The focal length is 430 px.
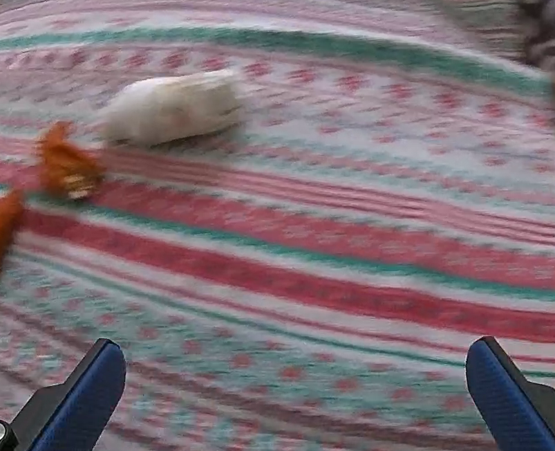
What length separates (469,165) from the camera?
8.04 inches

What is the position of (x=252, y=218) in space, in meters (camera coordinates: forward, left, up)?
(0.201, 0.012, 0.003)

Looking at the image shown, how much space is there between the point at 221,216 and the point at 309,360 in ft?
0.26

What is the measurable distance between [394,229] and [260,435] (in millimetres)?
107

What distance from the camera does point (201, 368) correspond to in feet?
0.56

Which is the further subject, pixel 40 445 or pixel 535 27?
pixel 535 27

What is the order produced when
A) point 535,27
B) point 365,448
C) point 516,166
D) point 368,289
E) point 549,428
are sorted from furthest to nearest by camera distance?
1. point 535,27
2. point 516,166
3. point 368,289
4. point 365,448
5. point 549,428

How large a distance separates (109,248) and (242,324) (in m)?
0.08

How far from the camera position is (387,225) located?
0.627 feet

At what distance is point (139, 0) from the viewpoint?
30.8 cm

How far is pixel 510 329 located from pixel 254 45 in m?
0.21

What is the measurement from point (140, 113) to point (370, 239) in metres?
0.14

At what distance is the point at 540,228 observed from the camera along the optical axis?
18.0cm

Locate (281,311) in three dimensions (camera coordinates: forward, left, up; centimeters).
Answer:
(17.7, -0.2, -3.6)

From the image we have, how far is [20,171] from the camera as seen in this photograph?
23.8 centimetres

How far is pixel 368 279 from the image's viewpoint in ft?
0.59

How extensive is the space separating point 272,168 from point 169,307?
0.09 m

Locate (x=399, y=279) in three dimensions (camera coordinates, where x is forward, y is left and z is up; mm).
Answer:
(178, -52, -23)

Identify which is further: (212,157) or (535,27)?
(535,27)

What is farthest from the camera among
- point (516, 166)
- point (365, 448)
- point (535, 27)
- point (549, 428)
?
point (535, 27)

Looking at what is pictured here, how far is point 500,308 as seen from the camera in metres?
0.16

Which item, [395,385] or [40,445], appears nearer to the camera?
[40,445]

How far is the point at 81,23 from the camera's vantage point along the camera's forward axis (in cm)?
30.0
